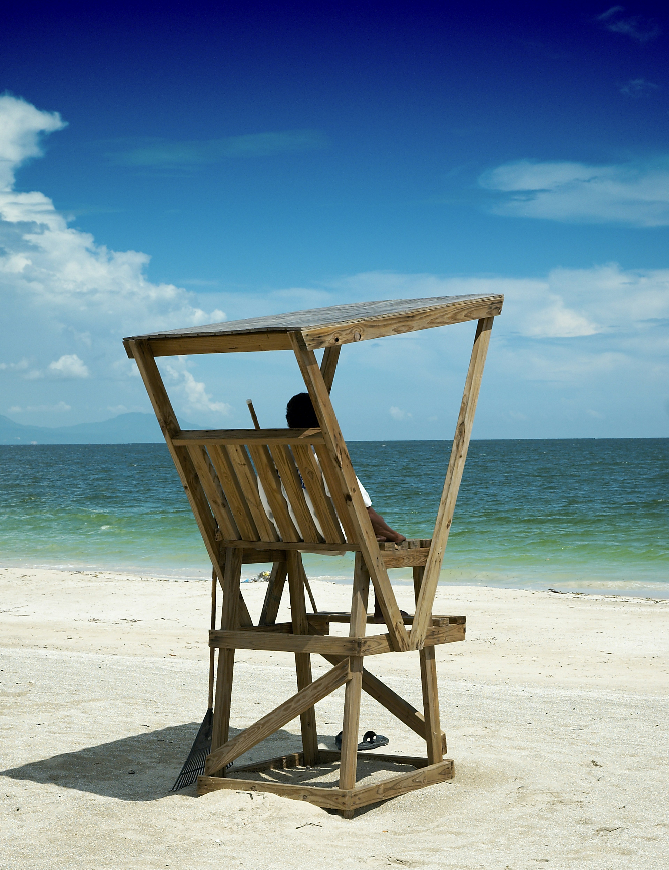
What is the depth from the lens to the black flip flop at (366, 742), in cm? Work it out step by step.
Edges: (334, 741), (388, 741)
Real size across the line of sight ≈ 34.9 cm
Apparent size = 388 − 334 = 54 px
Focal length ≈ 870 px
Distance from the camera = focal length × real size ÷ apparent size = 870 × 34.9 ÷ 54 = 562.3 cm
